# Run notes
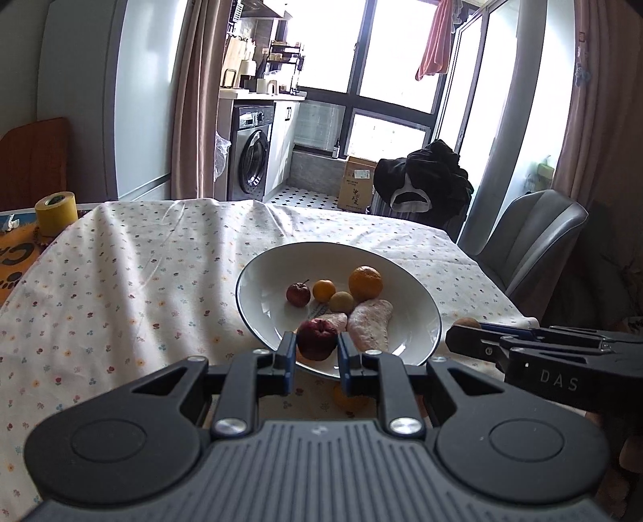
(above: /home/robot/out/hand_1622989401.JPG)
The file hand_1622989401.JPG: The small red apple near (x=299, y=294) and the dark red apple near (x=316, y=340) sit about 169 millimeters from each other.
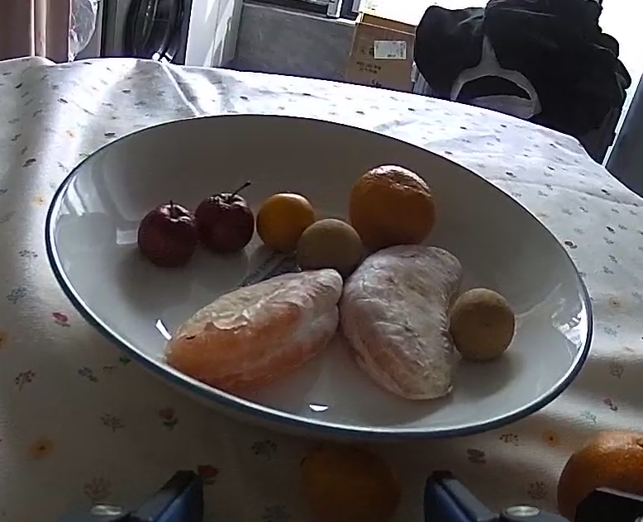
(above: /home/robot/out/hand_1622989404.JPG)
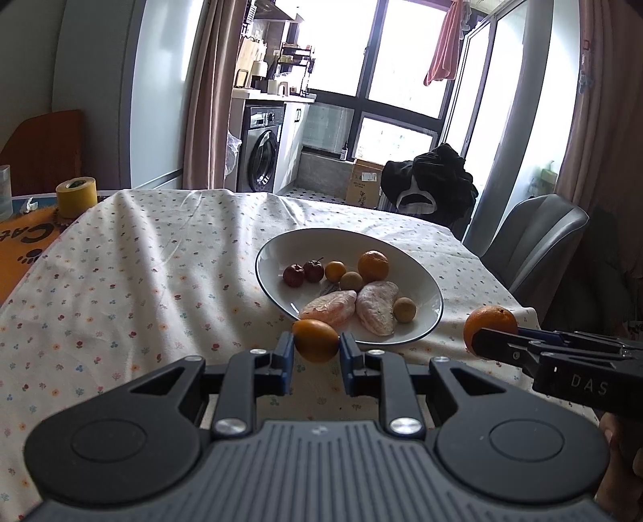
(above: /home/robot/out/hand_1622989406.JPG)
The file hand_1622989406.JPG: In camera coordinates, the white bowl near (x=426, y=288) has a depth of 333 millimeters.
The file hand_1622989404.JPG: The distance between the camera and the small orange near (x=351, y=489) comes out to 156 millimeters.
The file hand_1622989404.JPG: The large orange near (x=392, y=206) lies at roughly 264 millimeters from the camera.
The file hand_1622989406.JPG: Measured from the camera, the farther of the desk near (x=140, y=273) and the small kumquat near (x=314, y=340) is the desk.
